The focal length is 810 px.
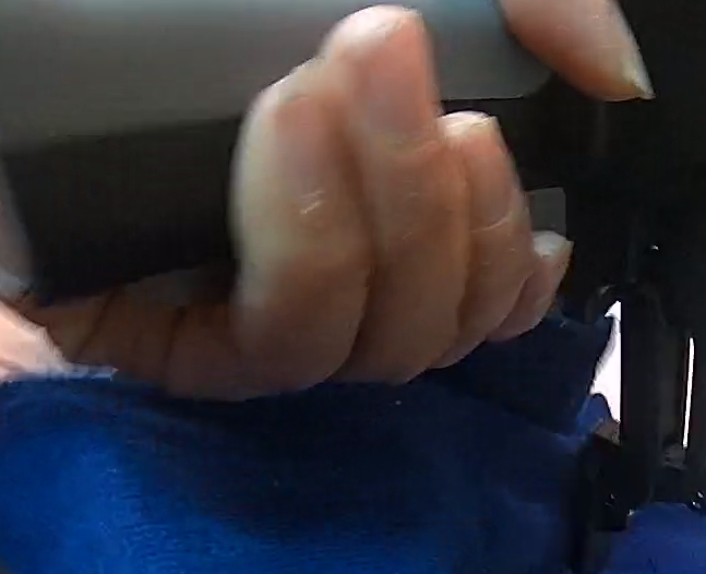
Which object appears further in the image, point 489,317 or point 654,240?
point 654,240

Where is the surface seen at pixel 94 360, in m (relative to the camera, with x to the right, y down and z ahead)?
(-0.044, 0.012, 0.134)

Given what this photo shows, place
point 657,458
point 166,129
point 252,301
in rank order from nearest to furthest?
1. point 166,129
2. point 252,301
3. point 657,458

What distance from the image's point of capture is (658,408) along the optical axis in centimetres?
17.9

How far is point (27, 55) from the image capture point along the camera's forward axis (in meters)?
0.08

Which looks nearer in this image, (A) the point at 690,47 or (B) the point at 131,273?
(B) the point at 131,273

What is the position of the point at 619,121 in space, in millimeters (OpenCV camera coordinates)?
(46, -30, 136)

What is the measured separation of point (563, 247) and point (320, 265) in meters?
0.06

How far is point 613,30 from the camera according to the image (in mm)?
110

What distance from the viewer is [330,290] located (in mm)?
110

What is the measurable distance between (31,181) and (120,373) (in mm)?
61

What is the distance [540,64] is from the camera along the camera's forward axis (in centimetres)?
12.1

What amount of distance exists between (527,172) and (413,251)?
32 mm

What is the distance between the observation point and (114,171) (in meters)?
0.09

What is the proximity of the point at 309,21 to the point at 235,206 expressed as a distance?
25mm

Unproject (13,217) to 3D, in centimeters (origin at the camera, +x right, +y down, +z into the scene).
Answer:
(-3.9, -0.9, 8.8)

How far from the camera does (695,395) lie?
0.575ft

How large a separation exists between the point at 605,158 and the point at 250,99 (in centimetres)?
7.4

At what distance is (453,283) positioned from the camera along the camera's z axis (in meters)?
0.12

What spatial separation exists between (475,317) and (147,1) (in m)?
0.07

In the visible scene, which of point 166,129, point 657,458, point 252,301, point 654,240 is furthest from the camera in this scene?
point 657,458

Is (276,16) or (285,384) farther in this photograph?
(285,384)

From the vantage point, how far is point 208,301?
0.405 feet
